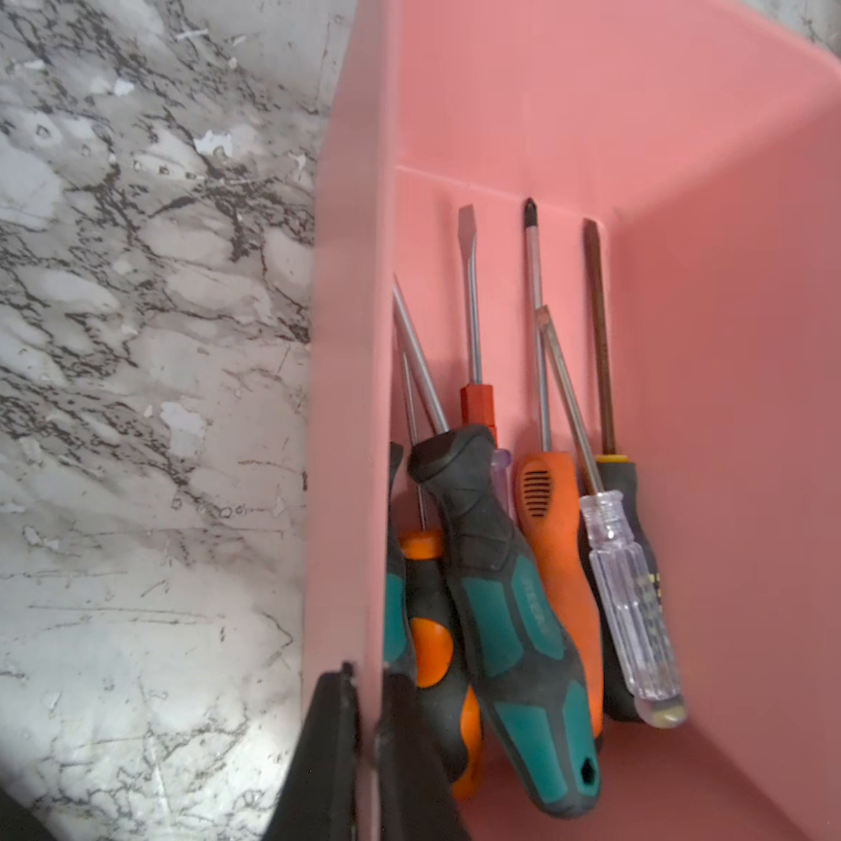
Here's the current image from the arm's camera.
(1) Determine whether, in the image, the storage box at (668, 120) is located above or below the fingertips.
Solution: Above.
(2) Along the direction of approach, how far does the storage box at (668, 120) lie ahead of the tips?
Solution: Approx. 12.0 centimeters.
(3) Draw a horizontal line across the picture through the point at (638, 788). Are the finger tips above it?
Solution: Yes.
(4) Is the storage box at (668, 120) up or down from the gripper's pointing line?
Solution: Up.
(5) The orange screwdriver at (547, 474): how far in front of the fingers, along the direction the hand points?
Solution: Approx. 8.4 centimeters.
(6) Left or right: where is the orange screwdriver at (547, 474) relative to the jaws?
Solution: Right.
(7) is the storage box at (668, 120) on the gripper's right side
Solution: Yes.
